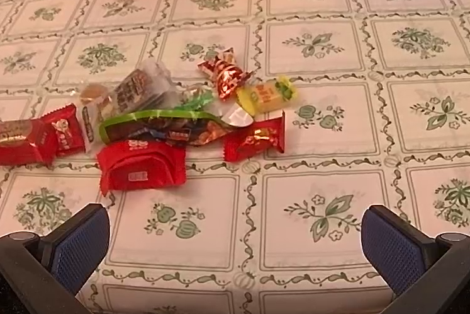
in the image, relative to the red snack pouch at column 248, row 142, is the plump red pouch at column 129, row 164 left or right? -> Left.
Is a gripper opening of 50 mm wide enough to fit around the plump red pouch at column 129, row 164? Answer yes or no. -> Yes.
